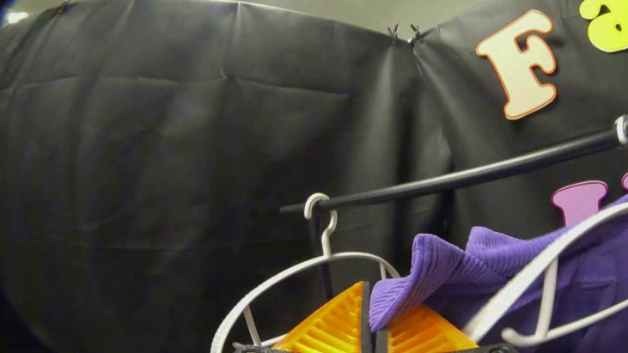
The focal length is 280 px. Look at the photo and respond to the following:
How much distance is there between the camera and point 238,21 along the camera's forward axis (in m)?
0.65

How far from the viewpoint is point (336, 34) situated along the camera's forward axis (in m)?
0.80

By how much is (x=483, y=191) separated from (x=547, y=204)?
0.21m

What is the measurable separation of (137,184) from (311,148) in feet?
1.30

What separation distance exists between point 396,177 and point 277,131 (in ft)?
1.12

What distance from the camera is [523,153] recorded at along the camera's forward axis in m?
0.57

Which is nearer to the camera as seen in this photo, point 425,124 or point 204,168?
point 204,168

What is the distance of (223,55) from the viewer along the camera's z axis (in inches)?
23.73

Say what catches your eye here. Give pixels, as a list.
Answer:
- empty hanger (289, 275)

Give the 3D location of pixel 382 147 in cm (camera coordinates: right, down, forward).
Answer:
(18.7, -9.0, 72.9)

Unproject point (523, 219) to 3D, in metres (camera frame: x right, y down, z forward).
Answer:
(0.538, 0.146, 0.561)

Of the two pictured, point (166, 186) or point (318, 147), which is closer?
point (166, 186)

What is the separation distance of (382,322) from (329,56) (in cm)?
81.2

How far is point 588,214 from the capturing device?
39.3 centimetres

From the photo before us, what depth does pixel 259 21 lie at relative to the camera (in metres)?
0.68

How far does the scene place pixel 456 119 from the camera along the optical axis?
79.0cm

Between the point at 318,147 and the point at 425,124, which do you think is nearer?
the point at 318,147

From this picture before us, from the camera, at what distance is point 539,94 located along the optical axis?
522 mm
